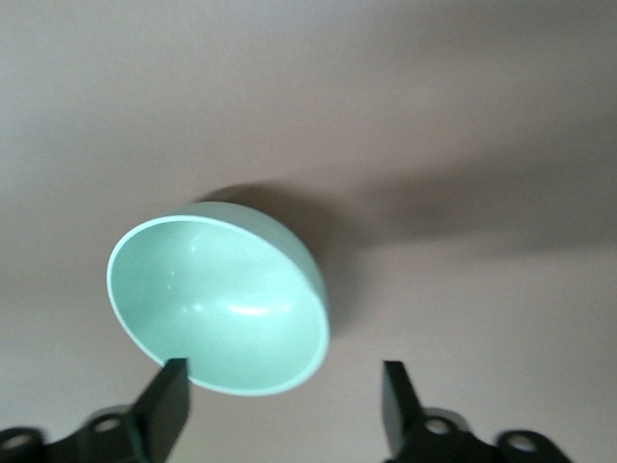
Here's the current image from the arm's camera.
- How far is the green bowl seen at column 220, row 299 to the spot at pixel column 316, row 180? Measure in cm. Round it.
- Around 11 cm.
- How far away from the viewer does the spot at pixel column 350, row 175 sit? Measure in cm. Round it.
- Around 25 cm.
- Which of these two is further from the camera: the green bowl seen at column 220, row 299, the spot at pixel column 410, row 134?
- The green bowl seen at column 220, row 299.
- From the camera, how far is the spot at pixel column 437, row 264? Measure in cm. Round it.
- Around 27 cm.
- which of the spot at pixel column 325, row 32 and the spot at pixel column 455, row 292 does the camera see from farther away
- The spot at pixel column 455, row 292.
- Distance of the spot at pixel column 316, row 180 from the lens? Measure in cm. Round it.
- Around 25 cm.
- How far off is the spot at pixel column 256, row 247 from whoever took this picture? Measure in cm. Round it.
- Around 27 cm.
